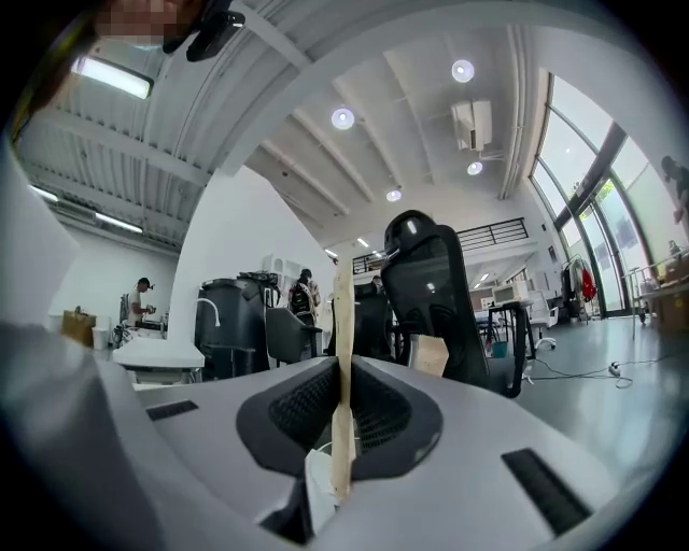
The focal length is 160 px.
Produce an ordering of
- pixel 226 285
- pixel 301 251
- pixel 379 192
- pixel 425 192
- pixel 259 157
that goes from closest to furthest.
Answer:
pixel 226 285, pixel 301 251, pixel 259 157, pixel 425 192, pixel 379 192

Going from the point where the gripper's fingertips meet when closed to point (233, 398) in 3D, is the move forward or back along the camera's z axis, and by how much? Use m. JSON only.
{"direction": "back", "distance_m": 0.061}

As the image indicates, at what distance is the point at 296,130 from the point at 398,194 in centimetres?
372.2

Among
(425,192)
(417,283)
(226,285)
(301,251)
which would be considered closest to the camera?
(417,283)

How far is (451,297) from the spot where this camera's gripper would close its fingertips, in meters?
0.52

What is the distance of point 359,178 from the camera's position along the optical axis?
5.29 meters

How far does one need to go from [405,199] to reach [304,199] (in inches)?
156.60

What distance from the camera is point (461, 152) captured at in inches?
141.84

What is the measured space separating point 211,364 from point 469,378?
1.55m

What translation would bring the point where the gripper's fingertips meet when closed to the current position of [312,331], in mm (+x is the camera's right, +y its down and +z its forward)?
(-216, 318, 943)

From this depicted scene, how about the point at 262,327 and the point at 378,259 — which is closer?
the point at 262,327

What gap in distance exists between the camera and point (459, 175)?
4.47 metres

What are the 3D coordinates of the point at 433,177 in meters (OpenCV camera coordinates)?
(3.041, -3.485, 4.753)

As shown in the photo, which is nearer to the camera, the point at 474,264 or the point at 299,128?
the point at 299,128

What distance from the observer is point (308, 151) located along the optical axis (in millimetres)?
4304

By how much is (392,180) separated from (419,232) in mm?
6114

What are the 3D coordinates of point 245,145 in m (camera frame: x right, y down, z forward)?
(-0.995, -1.308, 1.207)

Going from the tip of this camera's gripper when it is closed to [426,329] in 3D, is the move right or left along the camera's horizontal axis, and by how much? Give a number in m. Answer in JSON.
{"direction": "right", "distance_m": 0.323}

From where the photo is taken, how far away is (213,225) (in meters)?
1.52

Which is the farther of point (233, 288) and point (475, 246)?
point (475, 246)

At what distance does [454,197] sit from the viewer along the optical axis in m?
4.78

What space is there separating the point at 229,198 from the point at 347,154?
423.4 cm

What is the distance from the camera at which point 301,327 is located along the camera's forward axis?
1030 mm

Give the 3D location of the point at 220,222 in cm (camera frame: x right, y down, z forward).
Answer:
(-154.0, -67.0, 164.8)

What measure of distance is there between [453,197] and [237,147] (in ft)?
20.54

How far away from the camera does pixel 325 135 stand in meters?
3.85

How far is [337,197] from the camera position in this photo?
20.268 ft
